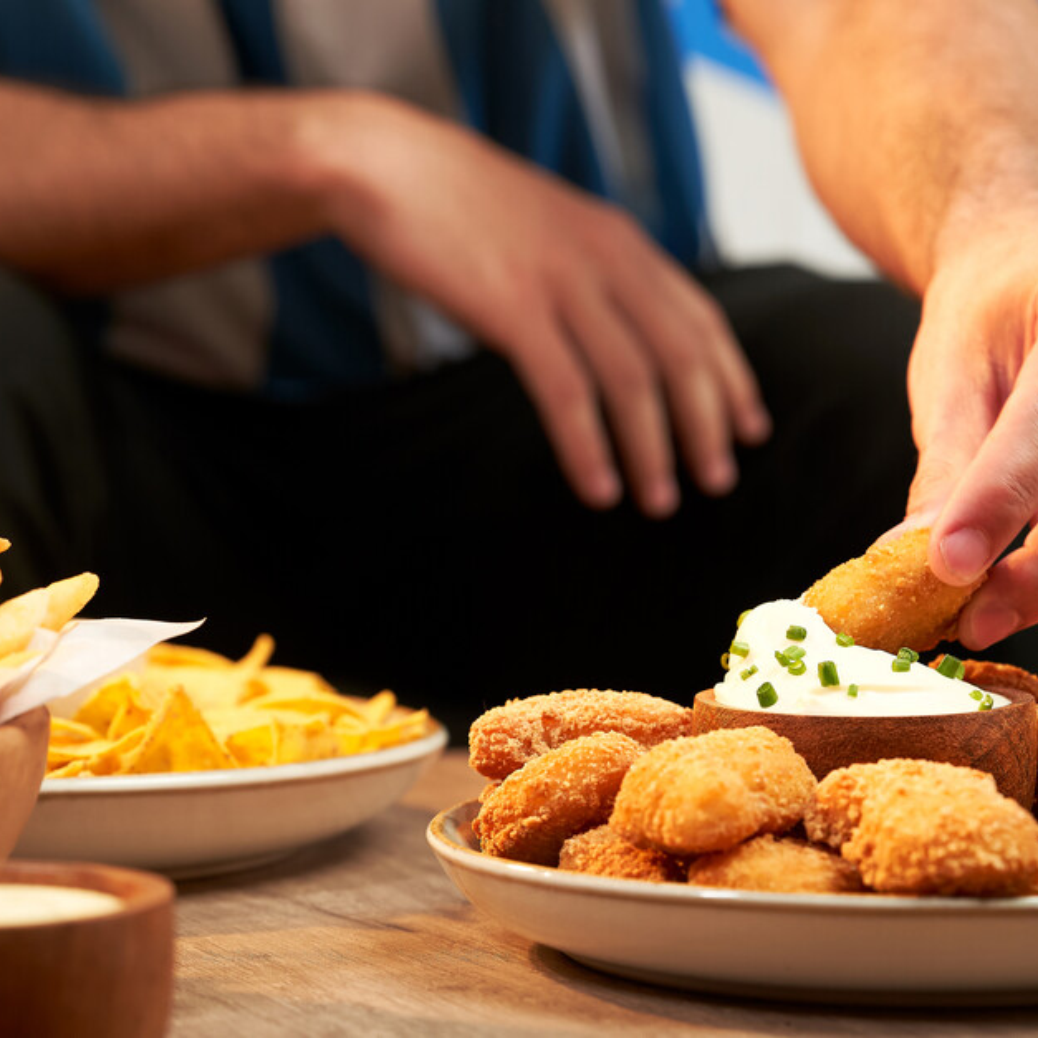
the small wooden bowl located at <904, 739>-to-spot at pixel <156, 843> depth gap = 9 cm
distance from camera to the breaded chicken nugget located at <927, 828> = 54 cm
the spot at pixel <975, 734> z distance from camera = 60 cm
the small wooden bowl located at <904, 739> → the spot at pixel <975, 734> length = 2 cm
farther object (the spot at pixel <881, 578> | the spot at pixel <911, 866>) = the spot at pixel <881, 578>
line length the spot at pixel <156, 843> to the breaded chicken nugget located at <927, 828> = 25 cm
